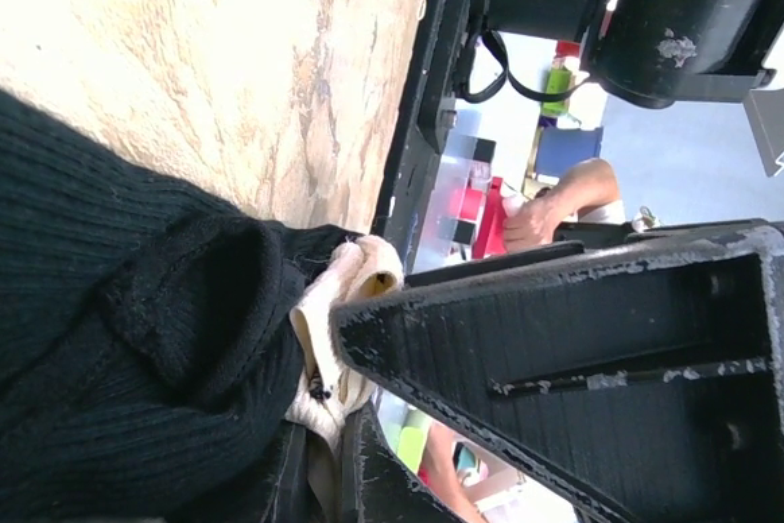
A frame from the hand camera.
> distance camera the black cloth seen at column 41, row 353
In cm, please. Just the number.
7.1
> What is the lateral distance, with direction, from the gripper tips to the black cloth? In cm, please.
left: 3.2
